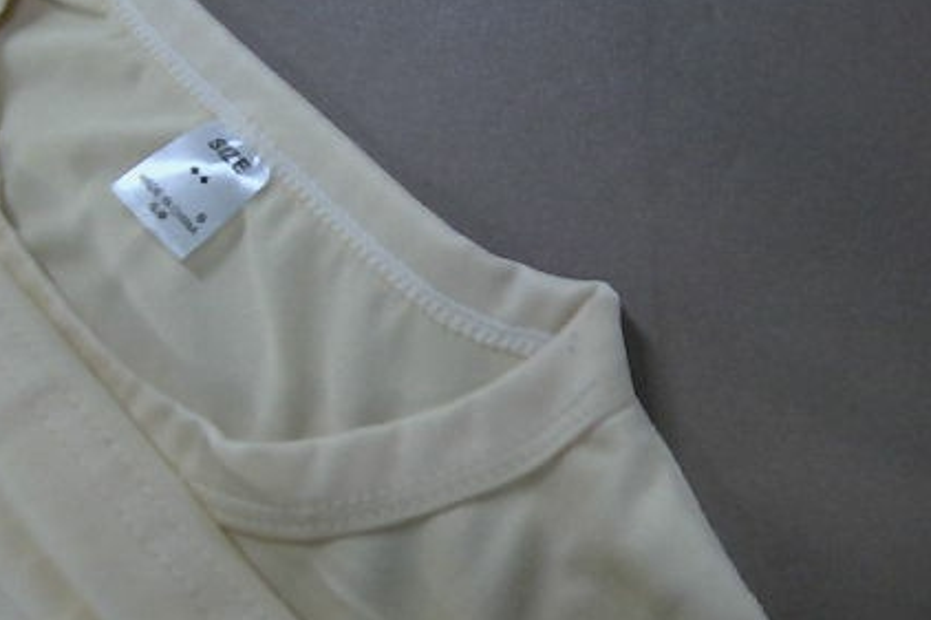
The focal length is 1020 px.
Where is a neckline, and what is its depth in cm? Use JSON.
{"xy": [382, 473], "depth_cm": 18.1}
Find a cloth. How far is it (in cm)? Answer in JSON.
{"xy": [301, 526], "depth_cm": 18.3}
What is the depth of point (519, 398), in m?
0.18
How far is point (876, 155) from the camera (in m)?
0.18
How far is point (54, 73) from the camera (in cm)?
23.4
